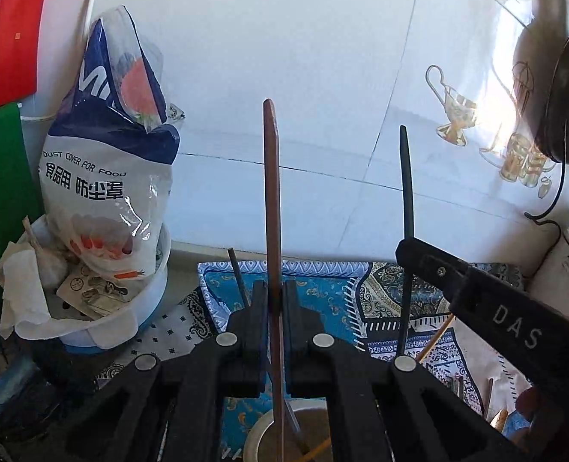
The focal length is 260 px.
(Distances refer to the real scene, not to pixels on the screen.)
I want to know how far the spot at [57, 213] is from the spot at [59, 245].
3.1 inches
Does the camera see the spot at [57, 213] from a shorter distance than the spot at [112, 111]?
No
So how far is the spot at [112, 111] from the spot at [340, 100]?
8.0 inches
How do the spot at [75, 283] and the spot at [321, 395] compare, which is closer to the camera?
The spot at [321, 395]
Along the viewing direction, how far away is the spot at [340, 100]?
9.2 inches
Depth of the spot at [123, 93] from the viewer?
4.7 inches
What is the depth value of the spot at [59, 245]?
8.6 inches
